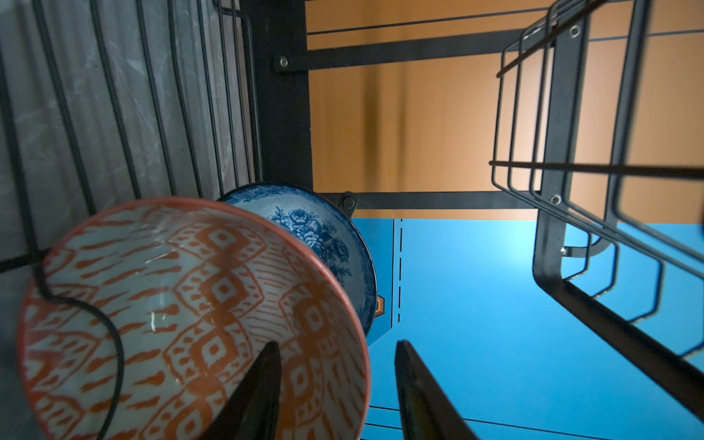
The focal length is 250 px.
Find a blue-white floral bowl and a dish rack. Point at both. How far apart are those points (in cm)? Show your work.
Blue-white floral bowl: at (284, 204), depth ≈ 17.2 cm
Dish rack: at (272, 60), depth ≈ 19.0 cm
Gap in the image plane ≈ 10.5 cm
Depth gap = 19.0 - 17.2 = 1.8 cm
Distance = √(gap in the image plane² + depth gap²) = √(10.5² + 1.8²) = 10.7 cm
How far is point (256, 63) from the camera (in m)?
0.192
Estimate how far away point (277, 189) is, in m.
0.144
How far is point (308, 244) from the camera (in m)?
0.191
